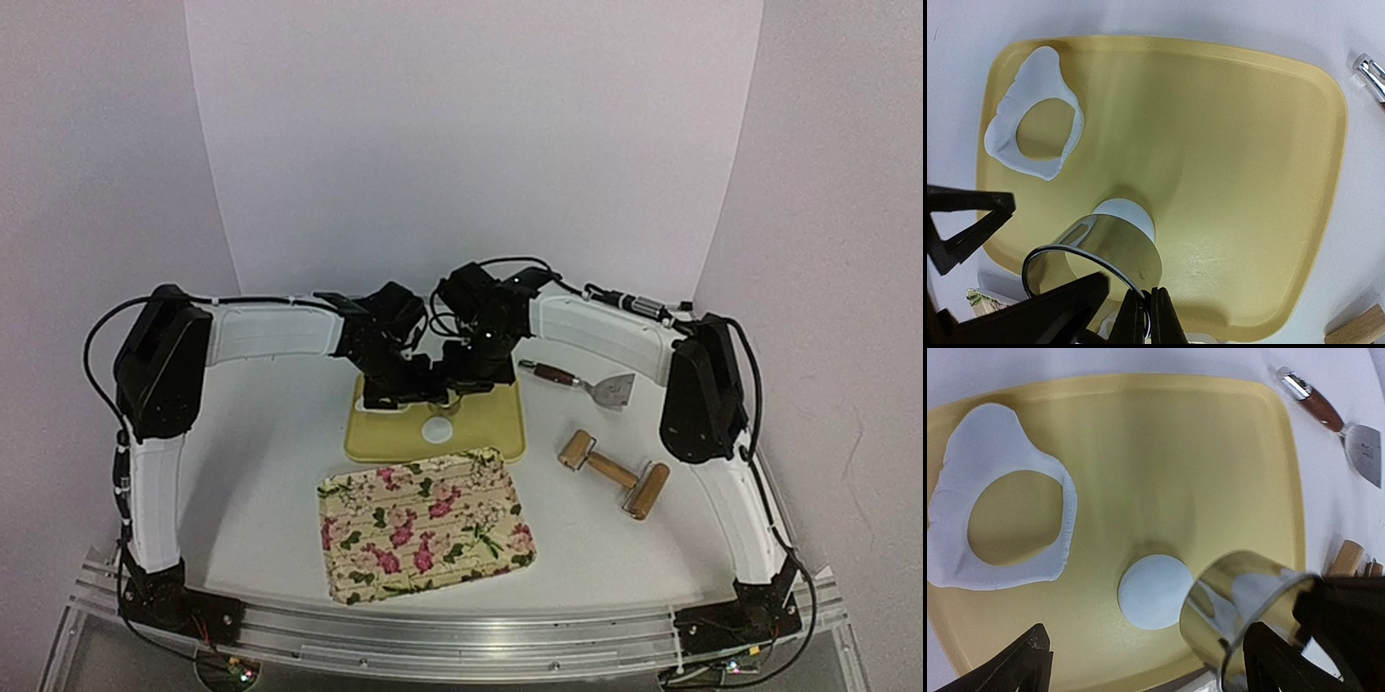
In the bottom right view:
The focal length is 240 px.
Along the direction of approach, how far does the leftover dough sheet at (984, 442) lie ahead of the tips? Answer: Approx. 0.058 m.
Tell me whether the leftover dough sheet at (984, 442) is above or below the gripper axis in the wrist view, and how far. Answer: Should be 0.076 m up.
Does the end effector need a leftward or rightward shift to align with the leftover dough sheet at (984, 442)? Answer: It's left for the leftover dough sheet at (984, 442).
